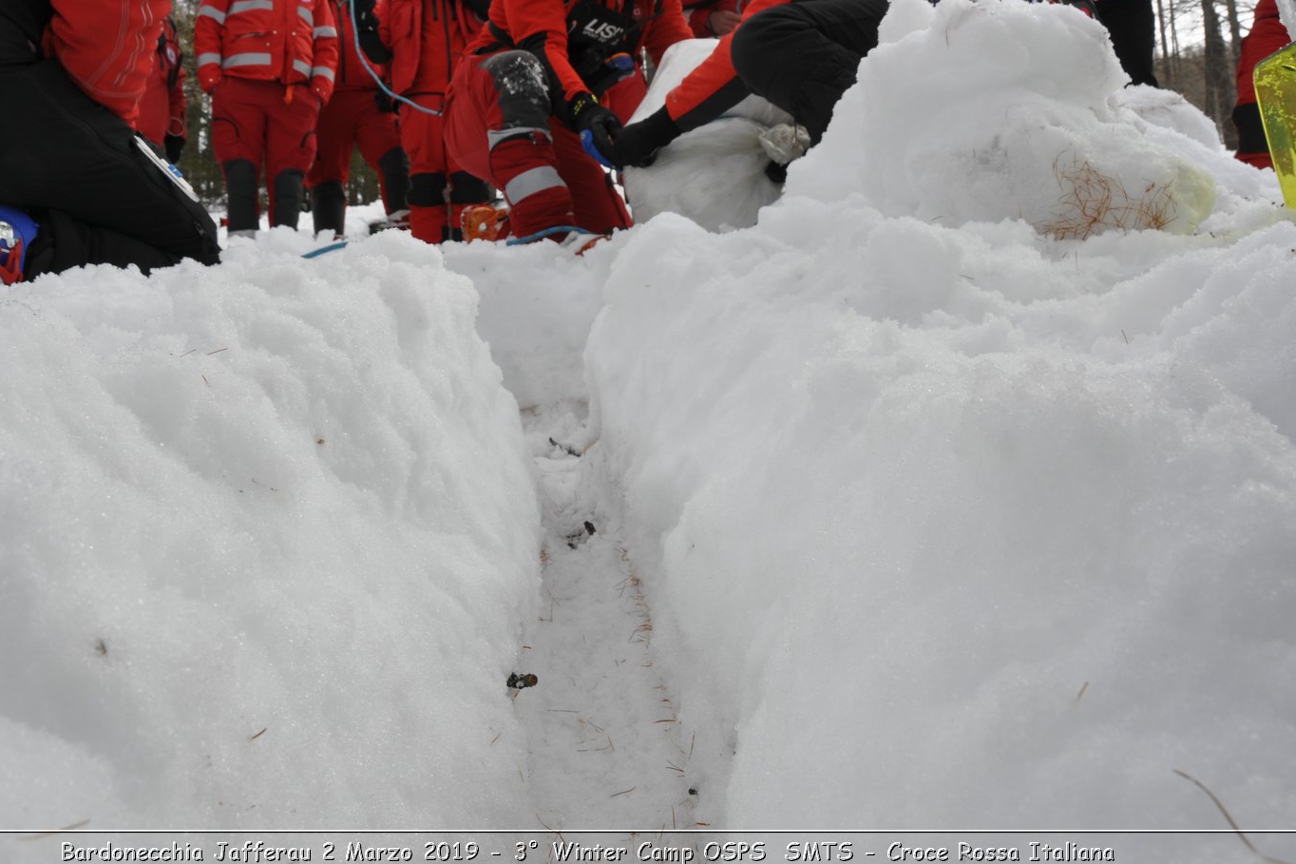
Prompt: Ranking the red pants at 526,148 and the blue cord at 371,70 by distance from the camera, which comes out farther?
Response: the blue cord

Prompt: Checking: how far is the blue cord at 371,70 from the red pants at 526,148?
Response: 1.66 meters

